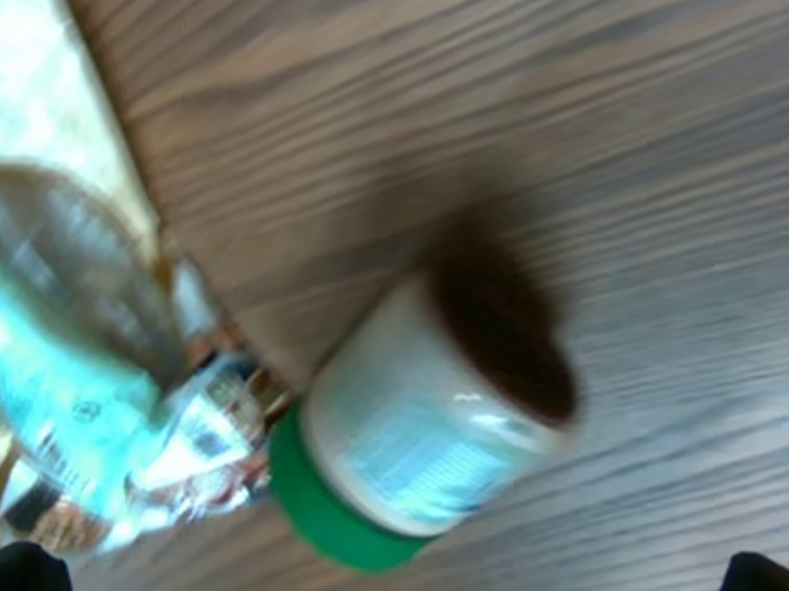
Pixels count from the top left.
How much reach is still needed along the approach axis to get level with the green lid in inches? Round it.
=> about 3 inches
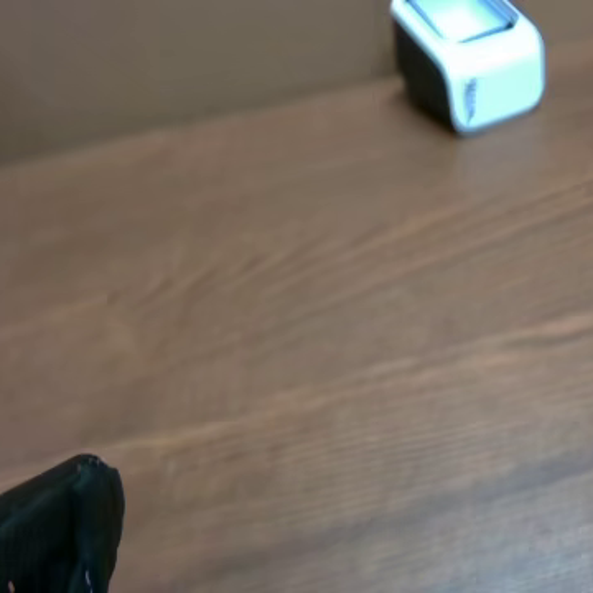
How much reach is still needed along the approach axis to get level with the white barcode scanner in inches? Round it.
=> about 15 inches
